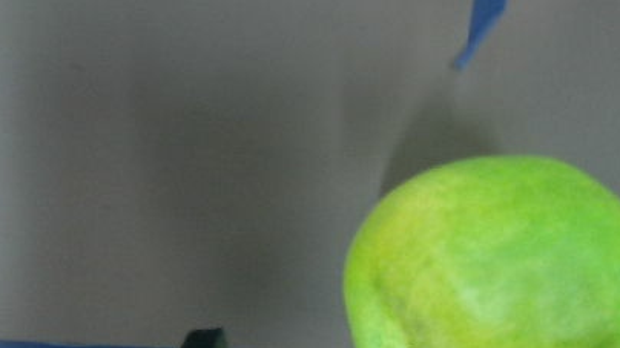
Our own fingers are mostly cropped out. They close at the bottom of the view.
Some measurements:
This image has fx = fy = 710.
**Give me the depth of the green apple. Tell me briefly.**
Roughly 15 cm.

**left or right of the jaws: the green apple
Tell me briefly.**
The answer is right.

